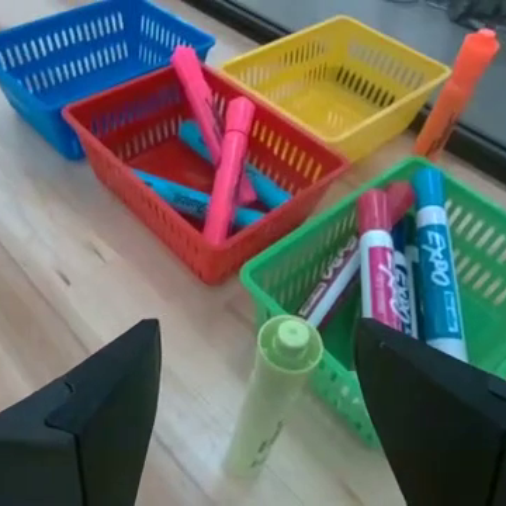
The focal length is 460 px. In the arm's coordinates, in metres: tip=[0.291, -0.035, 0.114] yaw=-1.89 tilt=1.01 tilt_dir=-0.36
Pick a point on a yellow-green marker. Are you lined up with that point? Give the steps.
Yellow-green marker: at (264, 394)
Spot straight below the gripper: (214, 466)
Gap right in the picture ≈ 0.009 m
Gap up in the picture ≈ 0.000 m
Picture right, in the arm's axes = (cos(yaw), sin(yaw)) = (cos(-1.89), sin(-1.89)) = (-0.314, -0.949)
Picture up, in the arm's axes = (-sin(yaw), cos(yaw)) = (0.949, -0.314)
Move = gap right * picture right + gap up * picture up = 0.009 * (-0.314, -0.949) + 0.000 * (0.949, -0.314) = (-0.003, -0.009) m
Target = tip + move = (0.291, -0.035) + (-0.003, -0.009) = (0.288, -0.044) m
Length of the move = sqrt((-0.003)^2 + (-0.009)^2) = 0.009 m
Lined up (within 0.02 m)? 0.009 < 0.02, so yes
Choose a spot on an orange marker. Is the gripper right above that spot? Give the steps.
Orange marker: at (454, 92)
Spot straight below the gripper: (214, 466)
Gap right in the picture ≈ 0.136 m
Gap up in the picture ≈ 0.193 m
Picture right, in the arm's axes = (cos(yaw), sin(yaw)) = (cos(-1.89), sin(-1.89)) = (-0.314, -0.949)
Picture up, in the arm's axes = (-sin(yaw), cos(yaw)) = (0.949, -0.314)
Move = gap right * picture right + gap up * picture up = 0.136 * (-0.314, -0.949) + 0.193 * (0.949, -0.314) = (0.140, -0.190) m
Target = tip + move = (0.291, -0.035) + (0.140, -0.190) = (0.431, -0.225) m
Length of the move = sqrt(0.140^2 + (-0.190)^2) = 0.236 m
Lined up (within 0.02 m)? 0.236 >= 0.02, so no
